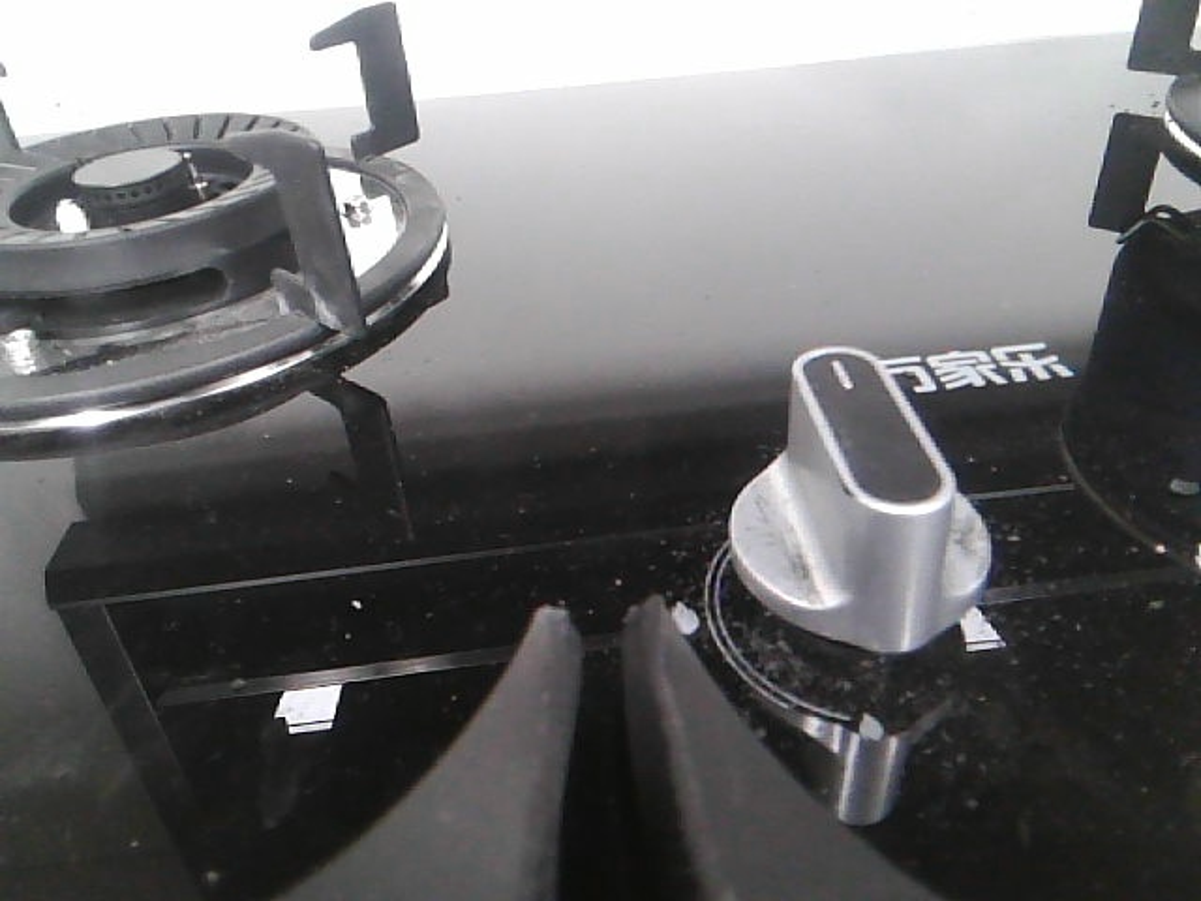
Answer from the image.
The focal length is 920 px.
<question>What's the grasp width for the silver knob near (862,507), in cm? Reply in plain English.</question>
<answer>I'd put it at 3.9cm.</answer>
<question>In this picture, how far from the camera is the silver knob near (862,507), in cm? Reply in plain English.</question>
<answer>Looks like 13.2cm.</answer>
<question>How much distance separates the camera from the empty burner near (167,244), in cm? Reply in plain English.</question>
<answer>The camera is 25.7cm from the empty burner near (167,244).</answer>
